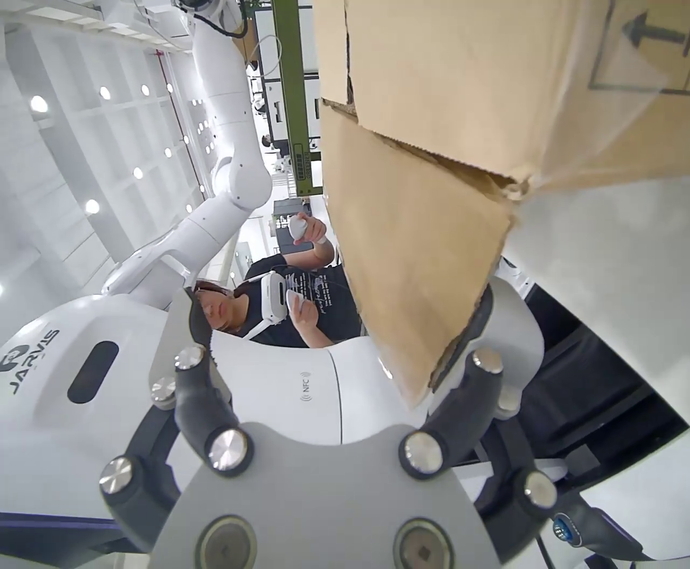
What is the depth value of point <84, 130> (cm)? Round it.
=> 390 centimetres
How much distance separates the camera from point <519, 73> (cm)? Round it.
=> 5 centimetres
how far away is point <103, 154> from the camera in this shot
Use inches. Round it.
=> 168 inches
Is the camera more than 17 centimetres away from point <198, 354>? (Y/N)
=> N
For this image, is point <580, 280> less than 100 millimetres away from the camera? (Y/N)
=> N
